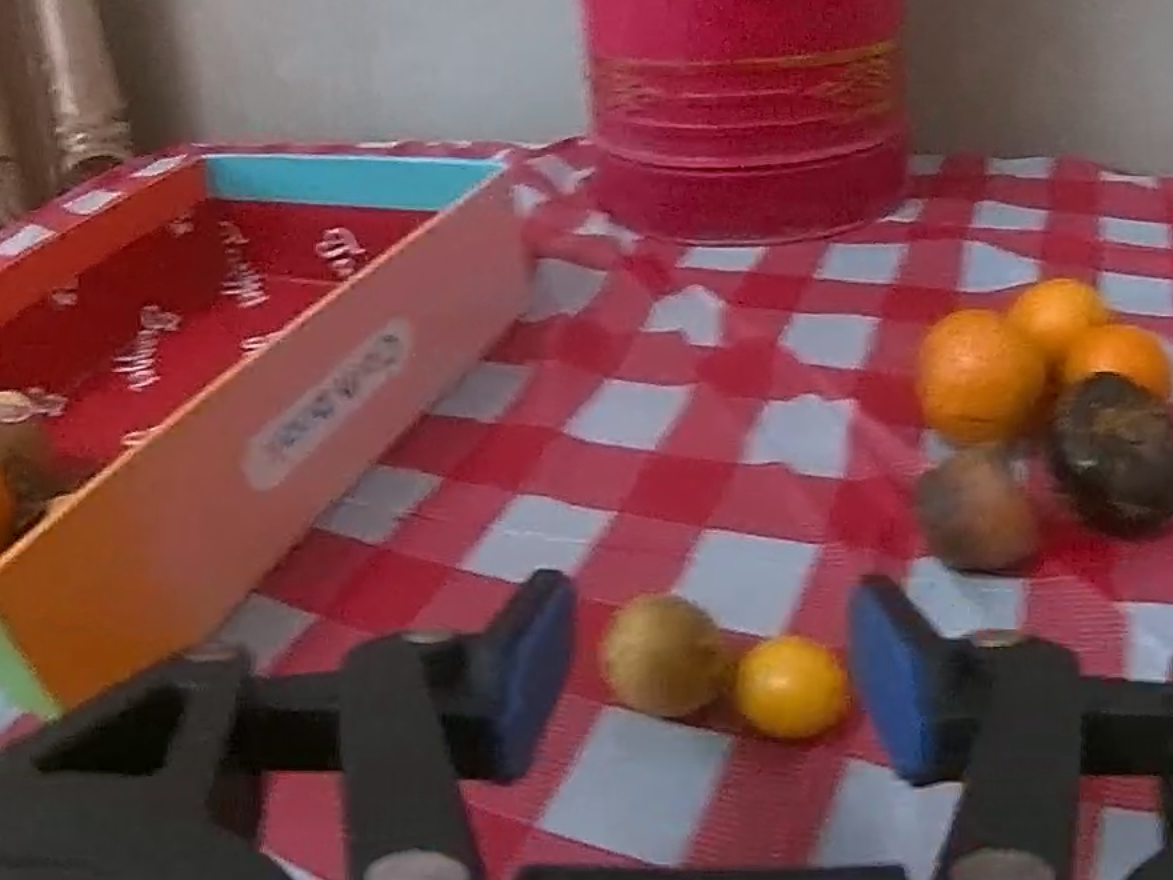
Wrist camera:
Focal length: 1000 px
Operator: Would it be false to say the yellowish fruit located at (793,686) is to the right of the brownish fruit located at (972,504) from the camera's view?
Robot: yes
Operator: A sideways reach starts at the brownish fruit located at (972,504) and ends at the yellowish fruit located at (793,686). Which image direction is that, right or left?
Robot: left
Operator: If the photo is revealed on screen with a downward wipe, which of the yellowish fruit located at (793,686) or the brownish fruit located at (972,504) shows up first?
Robot: the brownish fruit
